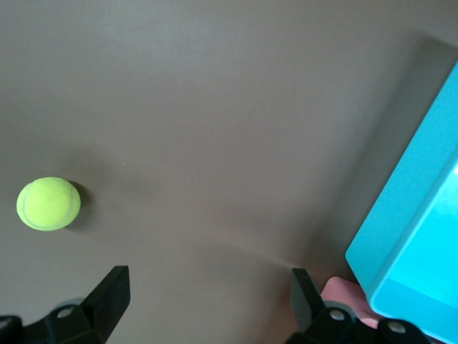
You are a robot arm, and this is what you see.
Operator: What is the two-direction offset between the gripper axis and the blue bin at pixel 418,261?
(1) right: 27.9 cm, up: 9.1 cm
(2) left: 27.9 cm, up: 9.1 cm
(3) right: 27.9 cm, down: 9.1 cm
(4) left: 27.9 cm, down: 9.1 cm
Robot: (3)
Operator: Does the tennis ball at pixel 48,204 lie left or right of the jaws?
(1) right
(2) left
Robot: (2)
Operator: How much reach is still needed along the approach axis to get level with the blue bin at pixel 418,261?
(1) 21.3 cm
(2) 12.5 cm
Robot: (1)
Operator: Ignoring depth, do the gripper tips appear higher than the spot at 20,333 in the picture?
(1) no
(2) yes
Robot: (2)
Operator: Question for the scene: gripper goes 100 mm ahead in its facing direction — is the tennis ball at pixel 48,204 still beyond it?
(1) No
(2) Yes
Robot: (2)
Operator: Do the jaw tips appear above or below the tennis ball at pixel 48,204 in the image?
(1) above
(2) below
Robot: (2)
